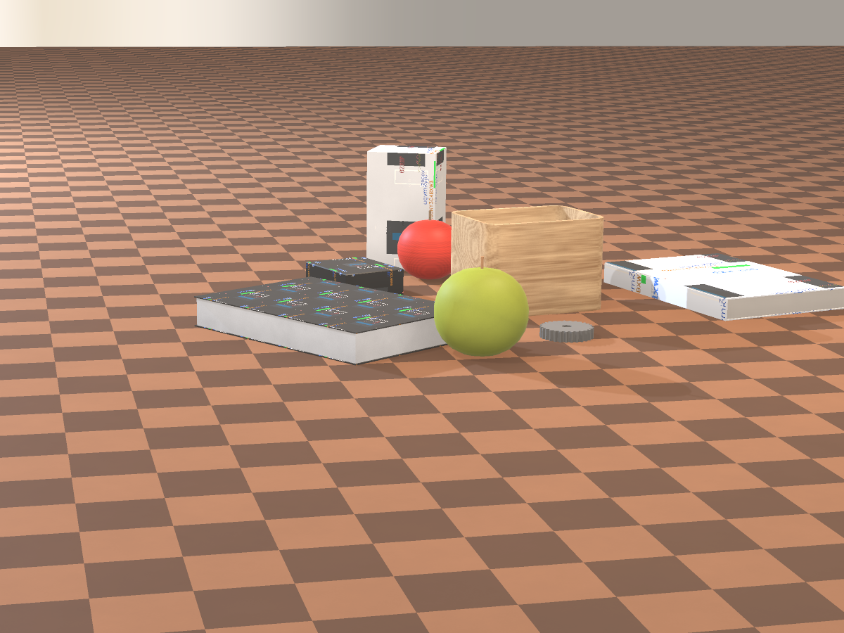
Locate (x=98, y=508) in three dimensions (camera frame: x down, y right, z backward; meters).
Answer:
(0.117, -0.198, -1.063)

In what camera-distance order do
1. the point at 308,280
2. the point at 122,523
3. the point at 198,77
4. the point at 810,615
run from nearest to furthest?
the point at 810,615 → the point at 122,523 → the point at 308,280 → the point at 198,77

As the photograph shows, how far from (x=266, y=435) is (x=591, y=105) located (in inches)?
109.62

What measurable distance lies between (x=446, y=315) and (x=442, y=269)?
34.8 cm

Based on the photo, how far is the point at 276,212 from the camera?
89.27 inches

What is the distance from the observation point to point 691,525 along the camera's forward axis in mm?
1045

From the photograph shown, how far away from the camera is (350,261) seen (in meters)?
1.746

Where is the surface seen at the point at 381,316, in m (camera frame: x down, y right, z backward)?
(0.000, -0.035, -1.493)

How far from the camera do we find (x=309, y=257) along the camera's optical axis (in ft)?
6.346

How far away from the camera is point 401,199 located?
72.77 inches

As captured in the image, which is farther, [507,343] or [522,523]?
[507,343]

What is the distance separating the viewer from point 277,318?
4.915 feet

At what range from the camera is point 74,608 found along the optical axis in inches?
35.52

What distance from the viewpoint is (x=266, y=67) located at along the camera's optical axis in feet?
16.534

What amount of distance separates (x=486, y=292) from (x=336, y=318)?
0.136 meters

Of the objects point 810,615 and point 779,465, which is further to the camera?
point 779,465

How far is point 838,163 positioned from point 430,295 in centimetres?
134.4
